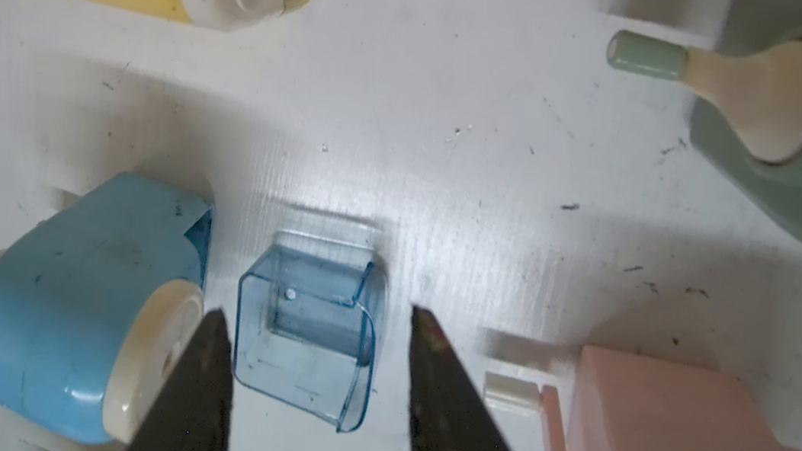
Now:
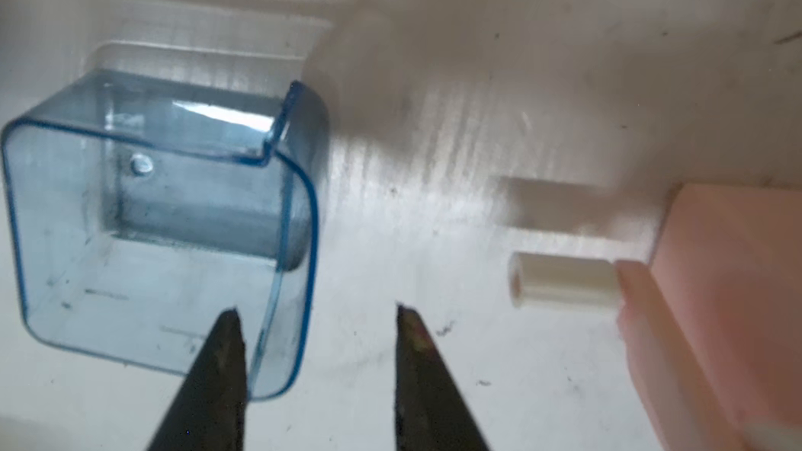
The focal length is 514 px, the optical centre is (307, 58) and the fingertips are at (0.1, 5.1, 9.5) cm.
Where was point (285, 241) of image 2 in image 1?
[362, 348]
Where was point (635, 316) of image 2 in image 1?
[543, 420]
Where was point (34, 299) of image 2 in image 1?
[238, 361]
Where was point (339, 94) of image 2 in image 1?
[392, 269]
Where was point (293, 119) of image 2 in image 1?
[368, 281]
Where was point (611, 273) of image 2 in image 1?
[537, 391]
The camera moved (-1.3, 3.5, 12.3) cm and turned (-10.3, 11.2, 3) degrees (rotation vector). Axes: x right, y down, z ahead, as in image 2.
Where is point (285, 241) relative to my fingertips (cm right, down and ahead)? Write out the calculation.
Same point in image 1: (362, 348)
Lens distortion: small, but non-square pixels can throw off triangulation
Depth: about 12.5 cm
Right of the camera: about -0.5 cm
Down from the camera: about 4.2 cm
Offset = (right, down, depth) - fingertips = (-0.5, 4.2, 12.5) - (0.1, 5.1, 9.5) = (-0.6, -0.9, 3.0) cm
If I closed now, would that point be between the fingertips? no
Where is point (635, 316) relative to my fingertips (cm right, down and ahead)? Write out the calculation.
Same point in image 1: (543, 420)
Lens distortion: small
With the camera's turn undone = (543, 420) rotated by (10.3, -11.2, -3) degrees = (427, 270)
Parallax in x = 427 - 635 = -208 px
Pixels from centre = 427 - 307 = 120 px
Depth = (focal length * move right - pixels from centre * move ahead) / parallax = (514 * (-1.3) - 120 * 12.3) / (-208) = (-668.2 - 1476) / (-208) = -2144.2 / (-208) = 10.3 cm
Right of the camera: about 6.6 cm
Down from the camera: about 4.8 cm
Offset = (right, down, depth) - fingertips = (6.6, 4.8, 10.3) - (0.1, 5.1, 9.5) = (6.5, -0.3, 0.8) cm
If I closed now, would that point be between the fingertips? no
